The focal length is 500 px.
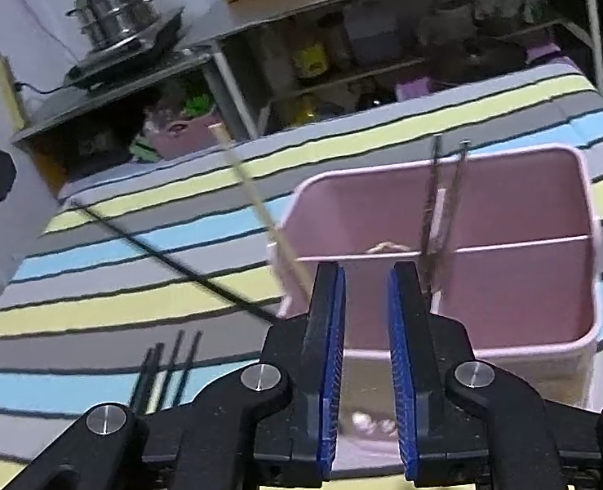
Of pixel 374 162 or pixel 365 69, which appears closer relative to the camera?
pixel 374 162

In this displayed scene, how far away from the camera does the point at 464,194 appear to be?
24.7 centimetres

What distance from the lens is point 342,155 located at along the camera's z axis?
556mm

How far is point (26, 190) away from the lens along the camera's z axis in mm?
1442

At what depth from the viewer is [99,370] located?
43.0 cm

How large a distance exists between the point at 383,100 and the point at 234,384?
162.3 centimetres

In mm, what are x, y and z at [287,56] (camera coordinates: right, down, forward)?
(-52, -596, 1525)

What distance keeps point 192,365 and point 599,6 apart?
1.496 m

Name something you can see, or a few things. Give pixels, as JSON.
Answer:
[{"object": "light wooden chopstick", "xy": [255, 205]}]

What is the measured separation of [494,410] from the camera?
0.072 metres

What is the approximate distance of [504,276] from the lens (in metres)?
0.215

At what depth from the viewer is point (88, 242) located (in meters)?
0.620

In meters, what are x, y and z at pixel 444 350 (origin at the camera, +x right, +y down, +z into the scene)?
(0.026, 0.020, 0.090)

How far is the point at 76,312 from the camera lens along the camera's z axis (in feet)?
1.673

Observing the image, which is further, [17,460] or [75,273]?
[75,273]

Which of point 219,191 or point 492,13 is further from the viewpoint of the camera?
point 492,13

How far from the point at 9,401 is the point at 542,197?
1.655 ft

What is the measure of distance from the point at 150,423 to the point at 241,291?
36.1 centimetres
